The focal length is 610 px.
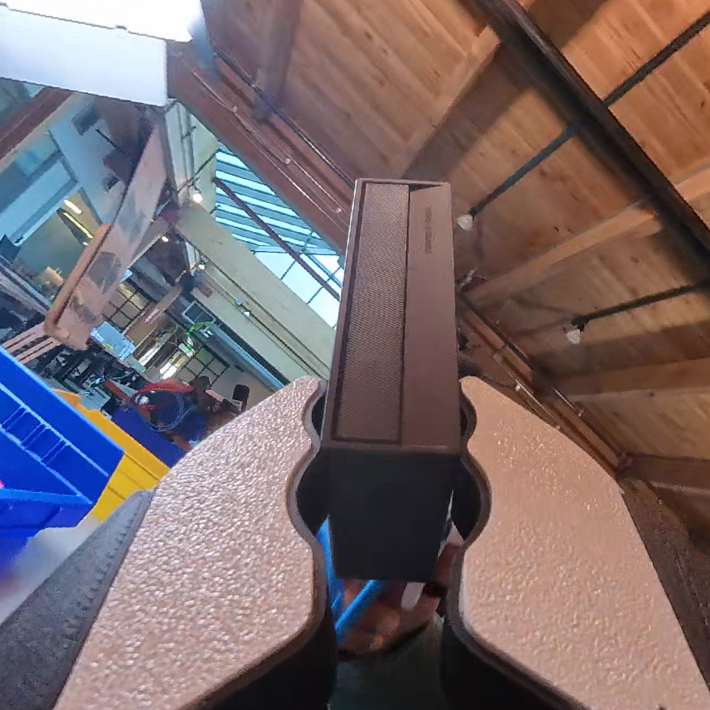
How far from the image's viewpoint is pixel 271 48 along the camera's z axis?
462.2cm

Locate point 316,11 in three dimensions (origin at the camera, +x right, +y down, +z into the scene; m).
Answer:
(-0.217, -2.239, 4.390)

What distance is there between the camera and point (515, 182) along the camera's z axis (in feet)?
13.432

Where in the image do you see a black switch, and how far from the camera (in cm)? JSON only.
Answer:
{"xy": [392, 331], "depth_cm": 11.5}

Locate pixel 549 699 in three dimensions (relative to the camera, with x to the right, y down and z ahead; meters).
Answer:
(0.021, 0.037, 0.060)

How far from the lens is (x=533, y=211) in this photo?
4266 mm

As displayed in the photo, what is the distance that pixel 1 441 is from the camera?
0.538m

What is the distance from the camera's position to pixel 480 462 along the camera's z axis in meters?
0.098

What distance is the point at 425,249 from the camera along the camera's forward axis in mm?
130

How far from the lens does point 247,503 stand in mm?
90

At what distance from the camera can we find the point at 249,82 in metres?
5.178
